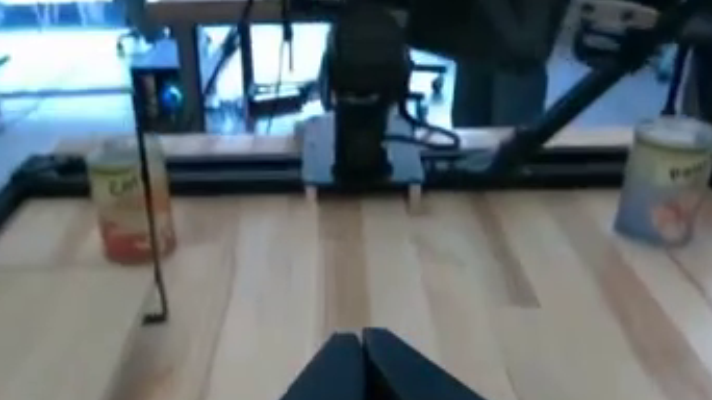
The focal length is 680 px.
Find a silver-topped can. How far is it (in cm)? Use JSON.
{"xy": [673, 153], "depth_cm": 55.2}
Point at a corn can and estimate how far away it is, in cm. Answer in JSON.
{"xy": [113, 161], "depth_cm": 55.2}
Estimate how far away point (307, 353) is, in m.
0.48
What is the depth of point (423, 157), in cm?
73.1
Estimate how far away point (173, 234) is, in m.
0.62
